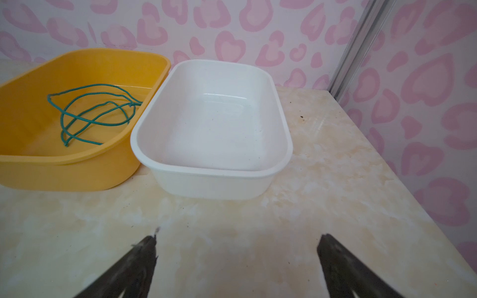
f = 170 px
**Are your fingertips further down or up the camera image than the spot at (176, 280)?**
Up

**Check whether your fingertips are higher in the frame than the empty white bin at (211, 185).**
No

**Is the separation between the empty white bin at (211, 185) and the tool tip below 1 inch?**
No

